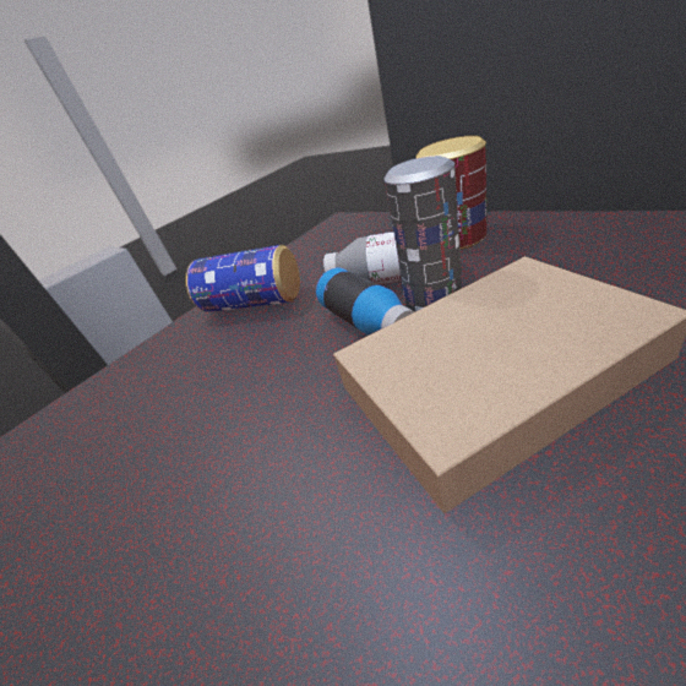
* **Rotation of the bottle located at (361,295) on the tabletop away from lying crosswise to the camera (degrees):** 56
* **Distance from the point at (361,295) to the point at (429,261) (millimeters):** 65
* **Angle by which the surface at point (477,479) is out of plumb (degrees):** 0
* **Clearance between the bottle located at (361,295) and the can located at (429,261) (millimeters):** 6
